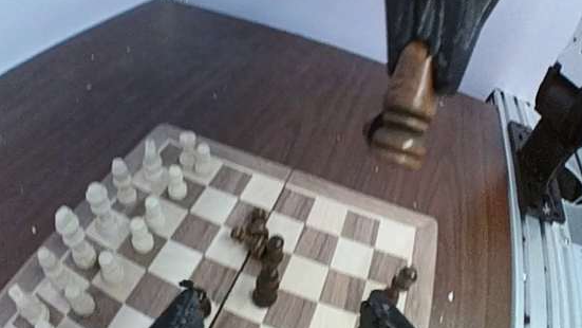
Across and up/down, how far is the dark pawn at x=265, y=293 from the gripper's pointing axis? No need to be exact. 11mm to the left, 95mm down.
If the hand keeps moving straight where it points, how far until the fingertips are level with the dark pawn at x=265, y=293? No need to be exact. 81mm.
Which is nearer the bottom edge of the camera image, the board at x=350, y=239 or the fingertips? The fingertips.
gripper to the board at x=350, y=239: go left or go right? Right.
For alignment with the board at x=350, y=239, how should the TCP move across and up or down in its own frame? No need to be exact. 54mm to the right, 109mm down.
